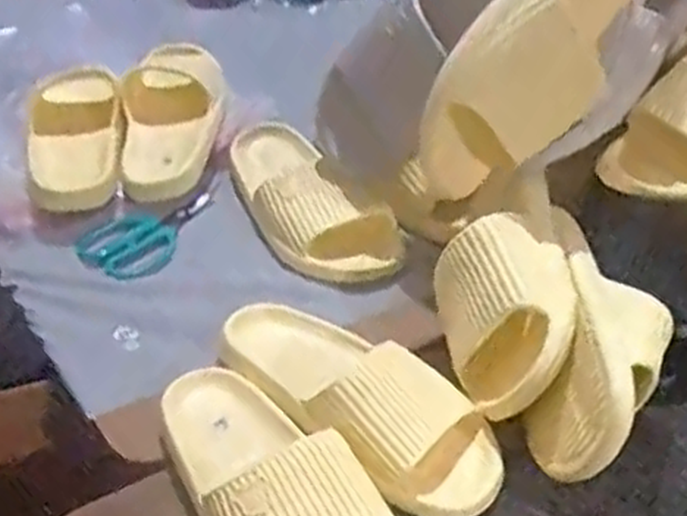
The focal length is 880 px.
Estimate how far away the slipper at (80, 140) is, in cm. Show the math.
Edges: (73, 69), (72, 214)
Physical span across the view ≈ 14.7 cm
Apparent span = sqrt((73 - 72)^2 + (214 - 69)^2) = 145 px
Distance from the camera = focal length * physical span / apparent span = 880 * 14.7 / 145 = 89.2 cm
